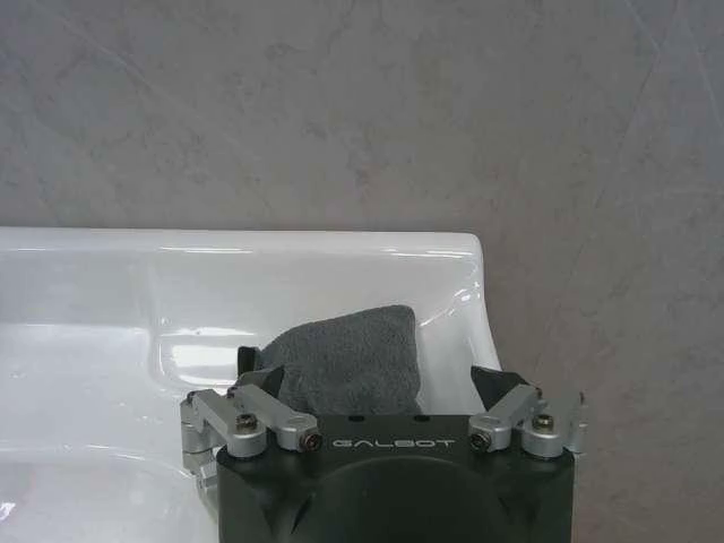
In this image, the depth of the dark towel seen at (345, 364) is roughly 8.9 inches.
The spot at (155, 106) has a depth from the camera of 9.8 inches.
A string stretched from the dark towel seen at (345, 364) to the spot at (143, 145) would measure 7.0 inches.
Looking at the spot at (701, 200) and the spot at (681, 40), what sits nearer the lens is the spot at (681, 40).
